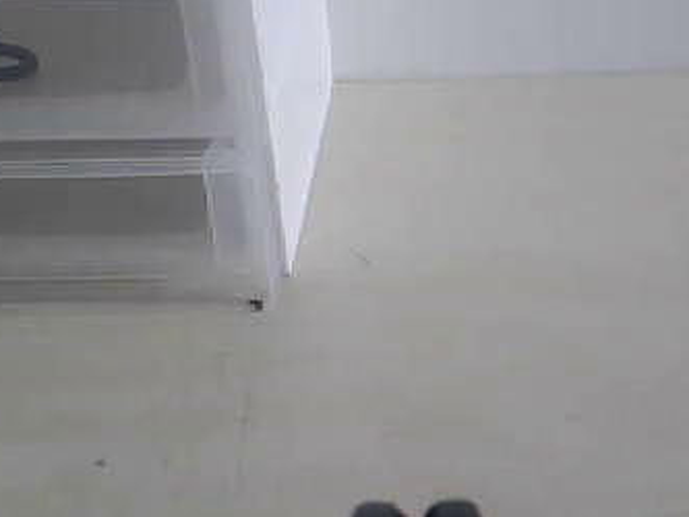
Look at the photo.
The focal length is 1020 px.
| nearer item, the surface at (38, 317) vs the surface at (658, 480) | the surface at (658, 480) |
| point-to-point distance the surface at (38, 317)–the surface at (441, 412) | 19.5 centimeters |
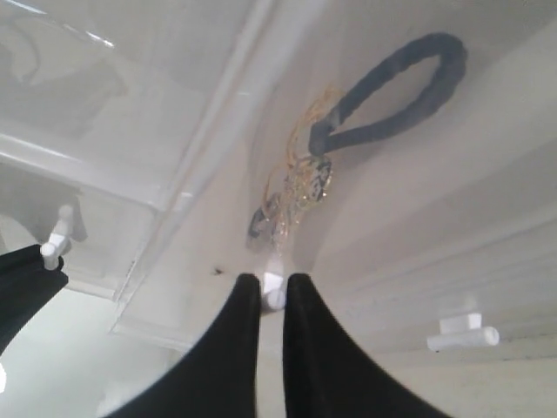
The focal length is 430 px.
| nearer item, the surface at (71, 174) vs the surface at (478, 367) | the surface at (71, 174) |
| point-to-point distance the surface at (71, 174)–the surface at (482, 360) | 17.2 centimeters |
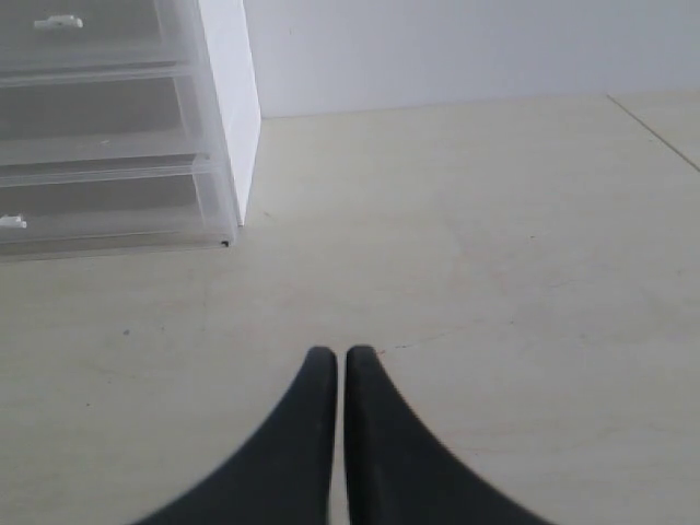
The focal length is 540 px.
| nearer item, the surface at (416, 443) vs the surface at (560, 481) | the surface at (416, 443) |
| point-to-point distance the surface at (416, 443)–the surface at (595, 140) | 55.8 centimeters |
